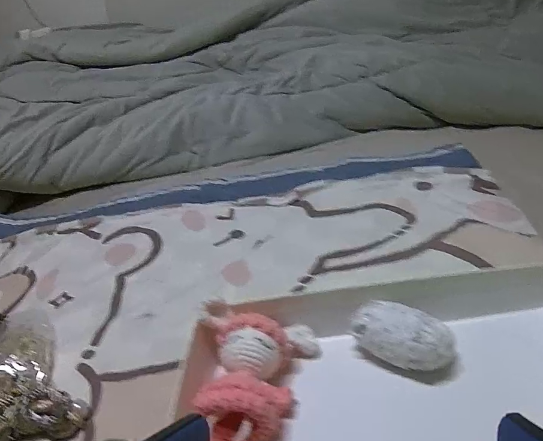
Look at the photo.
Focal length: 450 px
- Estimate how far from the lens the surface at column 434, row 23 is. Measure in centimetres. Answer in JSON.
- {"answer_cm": 91.5}
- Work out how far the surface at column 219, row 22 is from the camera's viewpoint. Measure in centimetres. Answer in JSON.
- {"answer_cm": 102.1}
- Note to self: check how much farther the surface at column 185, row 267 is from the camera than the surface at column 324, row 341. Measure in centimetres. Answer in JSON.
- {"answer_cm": 13.1}
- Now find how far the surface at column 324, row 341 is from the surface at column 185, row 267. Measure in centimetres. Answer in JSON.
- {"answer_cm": 20.0}
